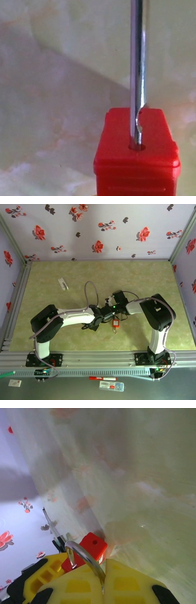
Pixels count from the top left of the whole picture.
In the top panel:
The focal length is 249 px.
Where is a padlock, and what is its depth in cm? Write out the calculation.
Location: (136, 179)
Endpoints: (96, 187), (176, 187)
Apparent size = 176 − 96 = 80 px
Real size ≈ 1.9 cm
Depth = focal length × real size ÷ apparent size = 249 × 1.9 ÷ 80 = 5.9 cm
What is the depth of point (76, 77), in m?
0.10
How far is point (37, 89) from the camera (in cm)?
11.4
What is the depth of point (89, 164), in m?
0.12
